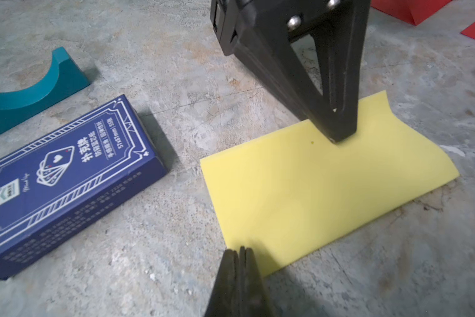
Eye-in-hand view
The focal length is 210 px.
In the comparison between the yellow paper near (297,189) and the red paper near (409,7), the closer to the camera is the yellow paper.
Judging from the image, the yellow paper near (297,189) is about 5 inches long.
